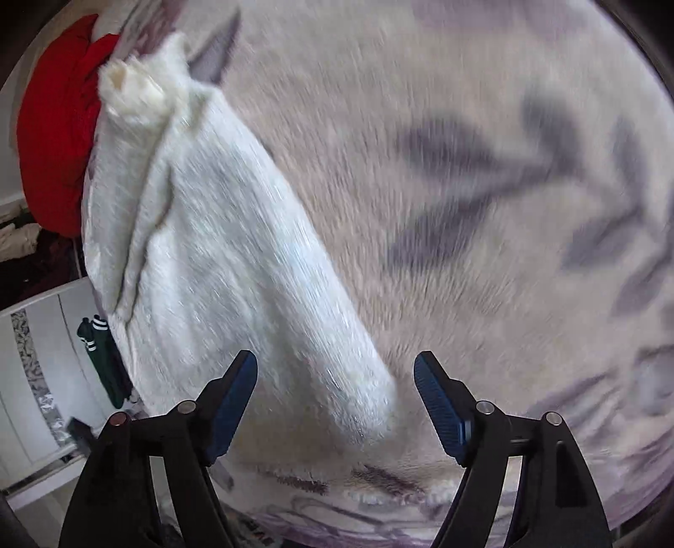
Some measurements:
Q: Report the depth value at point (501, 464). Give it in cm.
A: 4.9 centimetres
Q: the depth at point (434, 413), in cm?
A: 8.8 centimetres
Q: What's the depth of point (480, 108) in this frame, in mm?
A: 106 millimetres
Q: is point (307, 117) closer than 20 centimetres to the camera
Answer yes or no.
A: yes
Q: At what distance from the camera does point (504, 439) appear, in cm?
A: 5.7 centimetres
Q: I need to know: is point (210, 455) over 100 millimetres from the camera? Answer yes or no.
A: no
